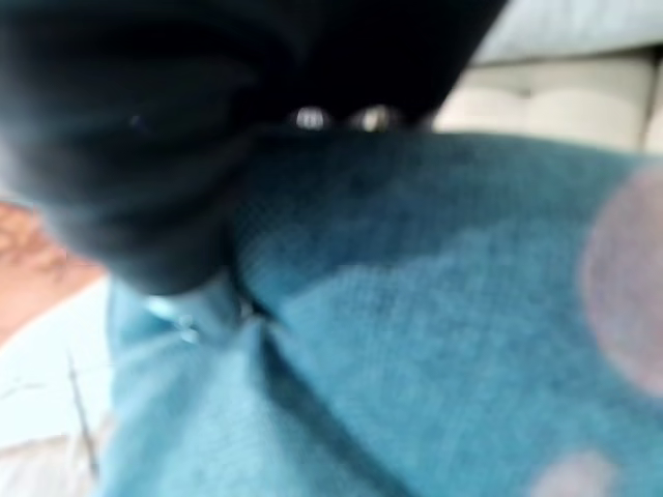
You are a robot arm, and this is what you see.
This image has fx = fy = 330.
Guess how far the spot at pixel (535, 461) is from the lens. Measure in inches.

3.2 inches

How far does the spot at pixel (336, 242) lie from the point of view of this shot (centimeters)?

8.1 centimeters

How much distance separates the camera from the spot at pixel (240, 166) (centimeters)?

7.5 centimeters

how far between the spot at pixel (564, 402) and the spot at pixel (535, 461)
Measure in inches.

0.7 inches

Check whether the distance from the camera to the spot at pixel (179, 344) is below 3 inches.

no

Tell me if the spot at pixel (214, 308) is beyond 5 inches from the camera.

no

